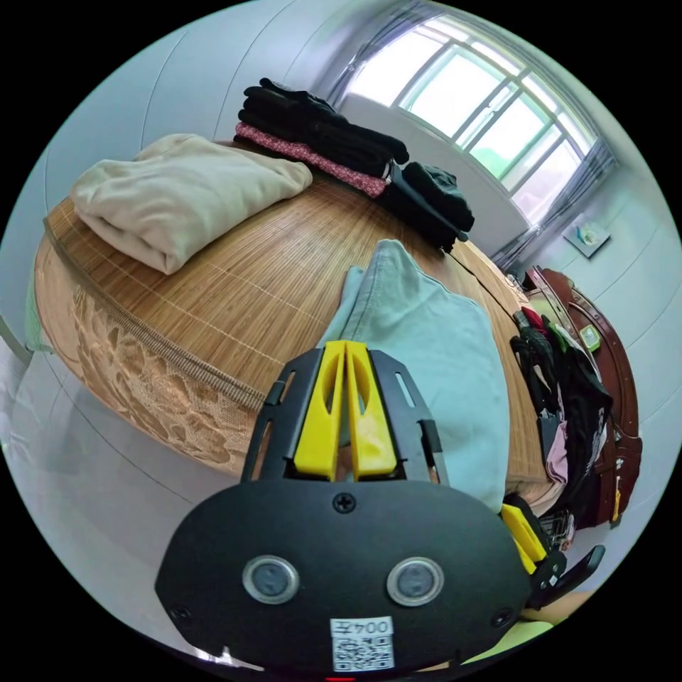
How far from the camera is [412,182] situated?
0.508 meters

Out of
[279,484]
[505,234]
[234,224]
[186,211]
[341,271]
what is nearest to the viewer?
[279,484]

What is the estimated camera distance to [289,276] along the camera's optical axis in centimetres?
25.1

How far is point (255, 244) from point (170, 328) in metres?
0.170

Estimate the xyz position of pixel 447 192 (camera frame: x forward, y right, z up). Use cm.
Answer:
(50.8, 35.9, 53.3)

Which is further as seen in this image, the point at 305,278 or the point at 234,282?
the point at 305,278

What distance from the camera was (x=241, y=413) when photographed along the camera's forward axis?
16.2 centimetres

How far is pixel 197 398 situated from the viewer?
152mm

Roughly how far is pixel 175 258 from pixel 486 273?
139.1 cm

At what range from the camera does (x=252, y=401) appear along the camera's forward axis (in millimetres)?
160

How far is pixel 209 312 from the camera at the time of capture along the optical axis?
6.96 inches

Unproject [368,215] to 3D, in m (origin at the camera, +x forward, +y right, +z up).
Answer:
(0.506, 0.073, 0.382)

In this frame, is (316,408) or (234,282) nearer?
(316,408)

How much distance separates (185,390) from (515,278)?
266.5 cm

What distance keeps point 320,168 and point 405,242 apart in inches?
15.63

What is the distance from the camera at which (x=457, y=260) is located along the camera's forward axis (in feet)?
2.411

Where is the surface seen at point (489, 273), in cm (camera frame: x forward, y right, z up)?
(107.0, 96.9, 49.6)

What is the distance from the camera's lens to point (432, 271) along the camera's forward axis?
1.663 ft

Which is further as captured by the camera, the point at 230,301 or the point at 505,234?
the point at 505,234

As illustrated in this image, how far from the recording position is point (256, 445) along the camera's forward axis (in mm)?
66

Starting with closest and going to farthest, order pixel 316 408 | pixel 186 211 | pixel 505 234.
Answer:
pixel 316 408 < pixel 186 211 < pixel 505 234

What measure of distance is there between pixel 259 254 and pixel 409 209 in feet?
1.975

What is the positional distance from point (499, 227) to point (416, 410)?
2899 millimetres
